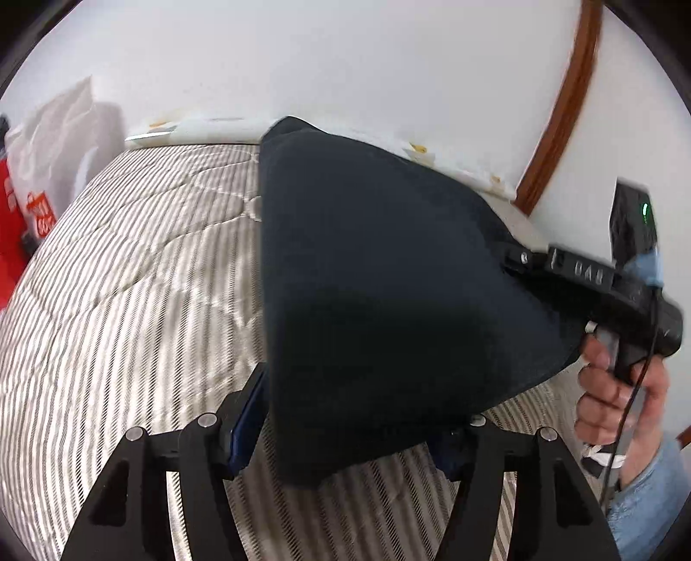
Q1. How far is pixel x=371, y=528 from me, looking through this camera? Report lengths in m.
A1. 0.090 meters

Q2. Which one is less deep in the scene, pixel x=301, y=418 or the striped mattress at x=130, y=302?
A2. pixel x=301, y=418

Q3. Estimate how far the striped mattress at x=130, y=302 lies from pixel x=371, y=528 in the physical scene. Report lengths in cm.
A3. 19.5 centimeters

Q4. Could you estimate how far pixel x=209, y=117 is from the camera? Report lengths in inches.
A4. 13.6 inches

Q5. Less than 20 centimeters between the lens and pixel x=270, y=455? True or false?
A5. true

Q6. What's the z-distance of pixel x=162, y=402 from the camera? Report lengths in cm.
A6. 10.7 centimeters

